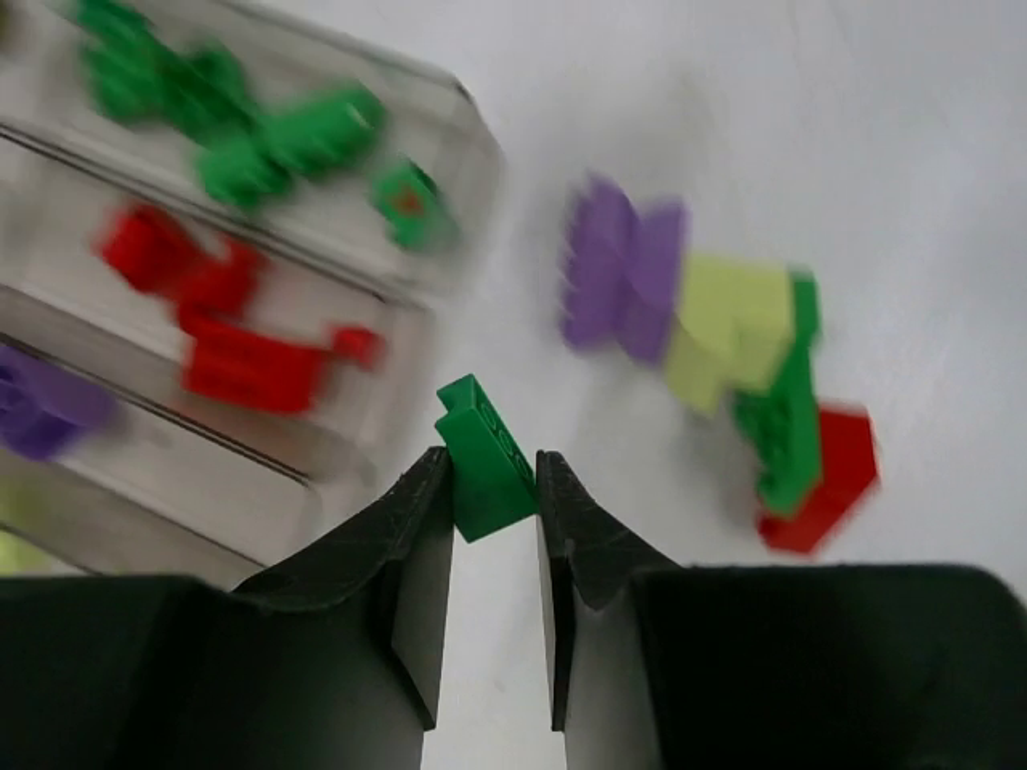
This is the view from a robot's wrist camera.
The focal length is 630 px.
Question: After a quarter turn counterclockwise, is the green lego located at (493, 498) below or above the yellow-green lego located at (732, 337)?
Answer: below

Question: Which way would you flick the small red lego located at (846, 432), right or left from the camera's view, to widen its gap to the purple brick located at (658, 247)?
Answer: right

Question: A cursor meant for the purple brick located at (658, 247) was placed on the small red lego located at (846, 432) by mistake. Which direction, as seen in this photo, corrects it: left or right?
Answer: left

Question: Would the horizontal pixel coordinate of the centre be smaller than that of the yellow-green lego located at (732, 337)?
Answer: yes

